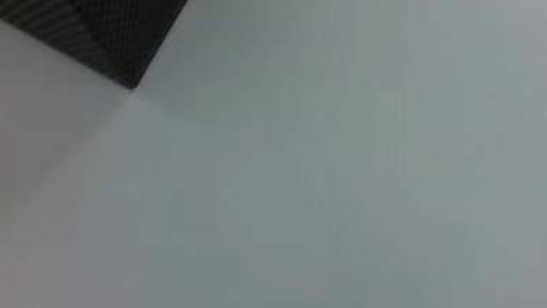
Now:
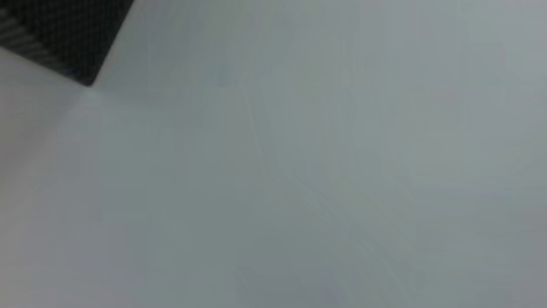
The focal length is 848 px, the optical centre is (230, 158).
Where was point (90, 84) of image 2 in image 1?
[133, 88]
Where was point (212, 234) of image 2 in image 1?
[240, 241]
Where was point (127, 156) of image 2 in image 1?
[163, 160]
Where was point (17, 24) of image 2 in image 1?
[79, 22]
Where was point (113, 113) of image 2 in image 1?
[153, 118]
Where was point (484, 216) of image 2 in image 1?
[505, 244]
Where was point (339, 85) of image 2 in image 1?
[372, 107]
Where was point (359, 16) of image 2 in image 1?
[396, 43]
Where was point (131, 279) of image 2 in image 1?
[159, 278]
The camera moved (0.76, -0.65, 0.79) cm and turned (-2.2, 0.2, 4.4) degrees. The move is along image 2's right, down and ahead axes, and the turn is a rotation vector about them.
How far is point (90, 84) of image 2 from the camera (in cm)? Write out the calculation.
In image 1: (133, 88)
Lens distortion: small
With the camera's turn undone = (133, 88) rotated by (2.2, -0.2, -4.4) degrees = (123, 63)
Disparity in x = 123 - 90 = 33 px
Pixels from centre = 123 - 230 = -107 px
Depth = (focal length * move right - pixels from centre * move ahead) / disparity = (848 * 0.76 - (-107) * 0.79) / 33 = (644.48 - (-84.53)) / 33 = 729.01 / 33 = 22.1 cm
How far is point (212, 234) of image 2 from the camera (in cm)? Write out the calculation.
In image 1: (240, 241)
Lens distortion: small
With the camera's turn undone = (240, 241) rotated by (2.2, -0.2, -4.4) degrees = (242, 207)
Disparity in x = 242 - 212 = 30 px
Pixels from centre = 242 - 230 = 12 px
Depth = (focal length * move right - pixels from centre * move ahead) / disparity = (848 * 0.76 - 12 * 0.79) / 30 = (644.48 - 9.48) / 30 = 635 / 30 = 21.2 cm
